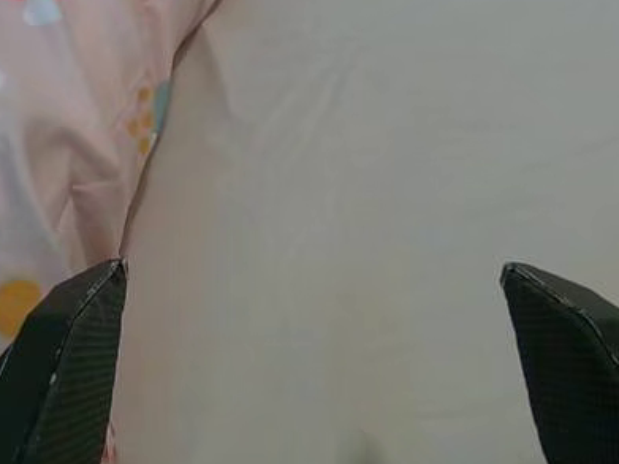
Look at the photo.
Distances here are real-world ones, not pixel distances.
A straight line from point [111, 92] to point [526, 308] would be 18.7 cm long.
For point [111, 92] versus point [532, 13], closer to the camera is point [111, 92].
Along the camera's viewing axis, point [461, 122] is 27.5 cm out.
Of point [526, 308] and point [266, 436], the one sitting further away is point [266, 436].
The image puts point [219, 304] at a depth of 23.6 cm.
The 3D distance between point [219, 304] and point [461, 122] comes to 12.7 cm.
